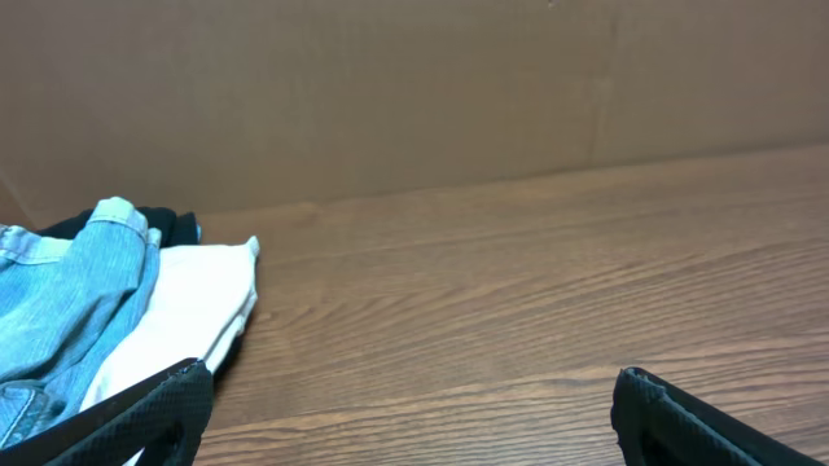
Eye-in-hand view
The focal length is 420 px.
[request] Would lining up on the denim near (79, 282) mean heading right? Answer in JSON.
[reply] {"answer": false}
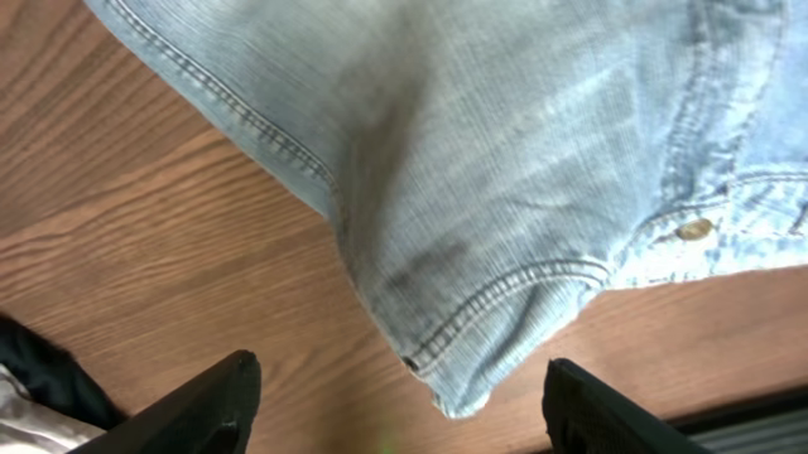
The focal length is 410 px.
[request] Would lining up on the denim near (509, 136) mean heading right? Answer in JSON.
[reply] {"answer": true}
